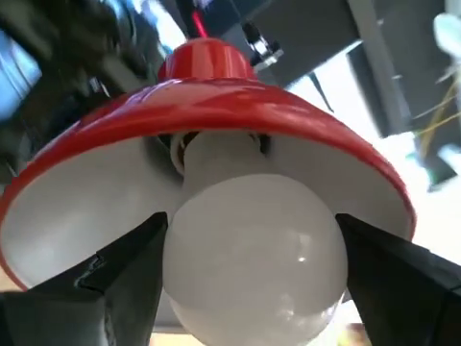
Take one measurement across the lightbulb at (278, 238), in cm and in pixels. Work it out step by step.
Physical size ≈ 5.2 cm
Edge pixels: (166, 238), (342, 238)
Size in pixels = 342 − 166 = 176 px
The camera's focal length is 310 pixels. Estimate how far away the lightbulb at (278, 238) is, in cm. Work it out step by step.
Distance = focal length × physical size / size in pixels = 310 × 5.2 / 176 = 9.2 cm
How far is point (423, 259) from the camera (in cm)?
7.1
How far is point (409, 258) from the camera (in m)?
0.07
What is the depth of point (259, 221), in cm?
8.7
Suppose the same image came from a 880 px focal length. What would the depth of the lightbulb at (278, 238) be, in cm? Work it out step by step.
Distance = focal length × physical size / size in pixels = 880 × 5.2 / 176 = 26.0 cm
